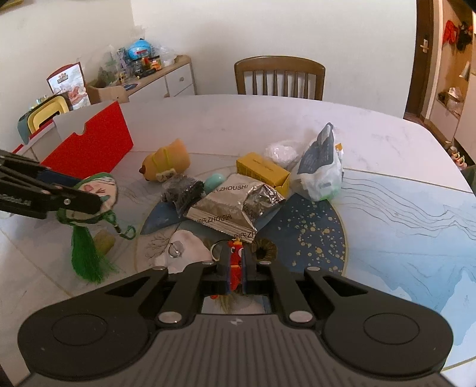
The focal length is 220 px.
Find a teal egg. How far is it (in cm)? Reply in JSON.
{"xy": [215, 179], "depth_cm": 26.4}
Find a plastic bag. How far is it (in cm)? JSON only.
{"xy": [318, 174], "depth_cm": 24.6}
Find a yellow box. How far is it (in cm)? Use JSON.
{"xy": [253, 165], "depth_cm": 28.2}
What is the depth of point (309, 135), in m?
0.39
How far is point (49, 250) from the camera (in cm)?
24.0
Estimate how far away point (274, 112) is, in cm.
47.2
